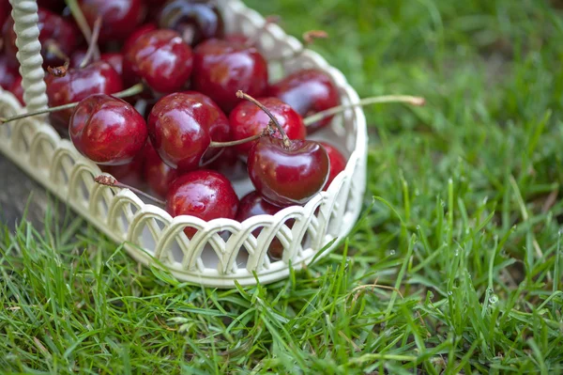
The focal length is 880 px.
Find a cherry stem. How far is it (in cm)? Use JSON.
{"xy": [362, 103], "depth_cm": 28.7}
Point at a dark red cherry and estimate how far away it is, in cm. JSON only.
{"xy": [288, 170], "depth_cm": 25.5}
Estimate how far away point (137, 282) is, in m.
0.271
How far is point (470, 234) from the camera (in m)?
0.278
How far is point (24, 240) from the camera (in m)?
0.278
